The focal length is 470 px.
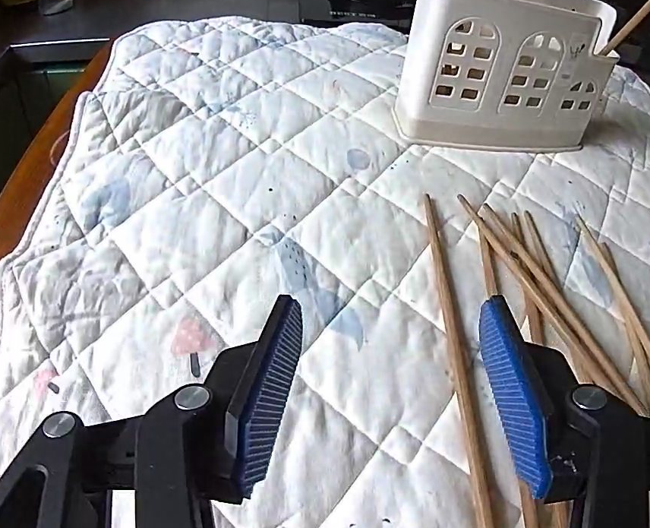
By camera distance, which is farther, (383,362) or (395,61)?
(395,61)

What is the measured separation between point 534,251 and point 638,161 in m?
0.231

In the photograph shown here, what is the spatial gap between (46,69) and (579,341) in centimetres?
72.3

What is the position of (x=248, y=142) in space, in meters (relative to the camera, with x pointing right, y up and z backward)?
(-0.065, 0.098, -0.375)

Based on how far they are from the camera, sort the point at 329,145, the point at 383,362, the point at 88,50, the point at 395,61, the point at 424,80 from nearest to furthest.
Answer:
the point at 383,362
the point at 424,80
the point at 329,145
the point at 395,61
the point at 88,50

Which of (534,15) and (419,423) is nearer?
(419,423)

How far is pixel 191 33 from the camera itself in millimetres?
503

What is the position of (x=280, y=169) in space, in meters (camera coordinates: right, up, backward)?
(-0.035, 0.071, -0.352)

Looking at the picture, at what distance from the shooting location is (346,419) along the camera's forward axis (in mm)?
232

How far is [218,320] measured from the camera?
26.5 centimetres

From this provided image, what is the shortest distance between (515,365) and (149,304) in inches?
8.97

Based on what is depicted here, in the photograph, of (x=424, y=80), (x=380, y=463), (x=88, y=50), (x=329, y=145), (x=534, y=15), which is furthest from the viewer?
(x=88, y=50)

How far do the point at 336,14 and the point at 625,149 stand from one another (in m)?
0.454

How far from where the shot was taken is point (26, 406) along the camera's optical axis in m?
0.213

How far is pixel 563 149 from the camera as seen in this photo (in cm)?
40.9

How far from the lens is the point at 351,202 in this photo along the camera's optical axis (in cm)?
33.5

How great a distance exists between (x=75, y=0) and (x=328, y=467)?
31.94 inches

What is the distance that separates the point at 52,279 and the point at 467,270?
0.883 ft

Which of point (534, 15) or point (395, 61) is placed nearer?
point (534, 15)

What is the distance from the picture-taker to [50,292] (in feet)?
0.832

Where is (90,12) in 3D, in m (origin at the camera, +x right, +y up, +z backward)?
(-0.389, 0.373, -0.598)

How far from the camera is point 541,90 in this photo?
0.351m

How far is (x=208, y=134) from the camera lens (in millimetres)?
373
